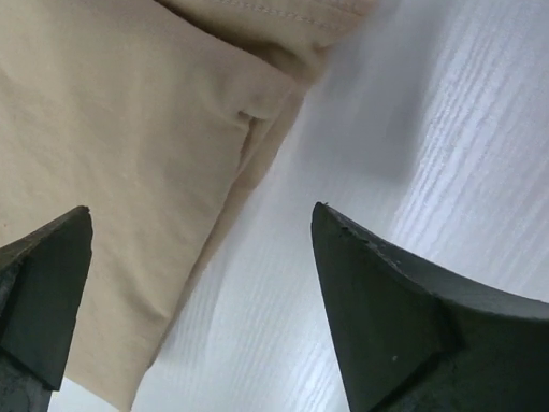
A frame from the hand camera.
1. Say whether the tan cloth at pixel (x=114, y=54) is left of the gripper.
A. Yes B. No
A. Yes
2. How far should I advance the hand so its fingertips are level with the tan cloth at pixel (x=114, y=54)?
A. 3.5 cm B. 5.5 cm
B. 5.5 cm
